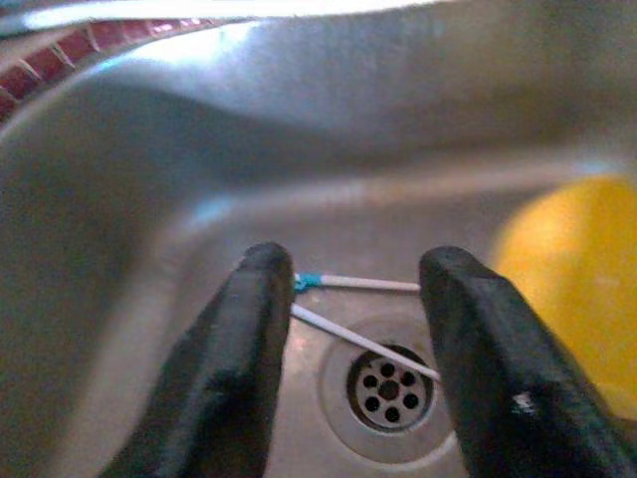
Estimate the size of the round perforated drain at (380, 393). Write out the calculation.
Physical size ≈ 4.8 cm
Edges: (348, 378), (424, 414)
Apparent size = √((424 − 348)² + (414 − 378)²) = 84 px
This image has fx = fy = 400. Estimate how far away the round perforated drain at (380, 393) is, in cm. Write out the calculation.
Depth = focal length × physical size ÷ apparent size = 400 × 4.8 ÷ 84 = 22.9 cm
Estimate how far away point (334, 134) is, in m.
0.263
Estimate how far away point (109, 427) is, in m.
0.235
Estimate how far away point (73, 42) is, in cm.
22.4
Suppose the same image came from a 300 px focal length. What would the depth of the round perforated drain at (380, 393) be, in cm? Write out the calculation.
Depth = focal length × physical size ÷ apparent size = 300 × 4.8 ÷ 84 = 17.1 cm
